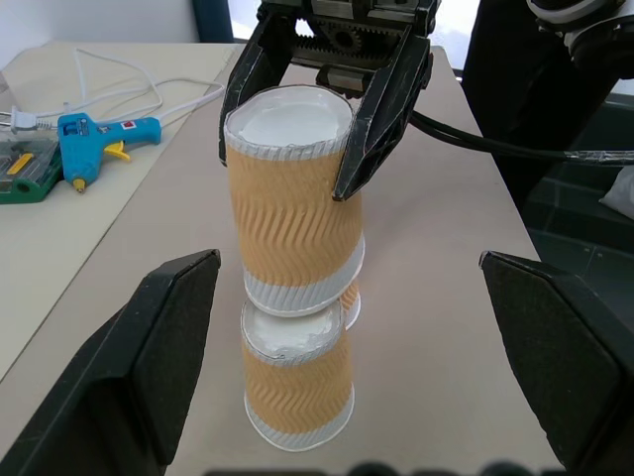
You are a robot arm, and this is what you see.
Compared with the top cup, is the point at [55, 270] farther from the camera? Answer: yes
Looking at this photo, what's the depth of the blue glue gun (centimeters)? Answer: I'd say 44.0 centimeters.
